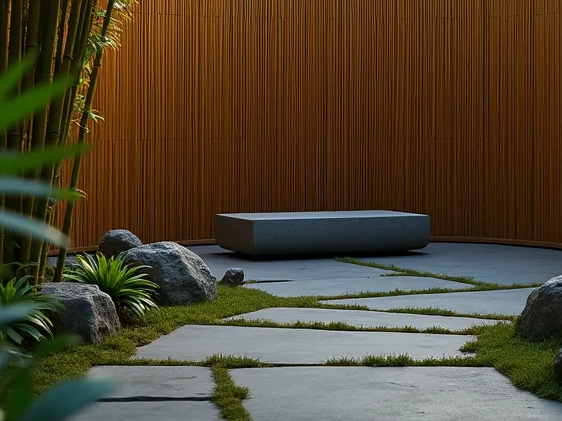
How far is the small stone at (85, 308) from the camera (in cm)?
424.2
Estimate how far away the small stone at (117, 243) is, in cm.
610.5
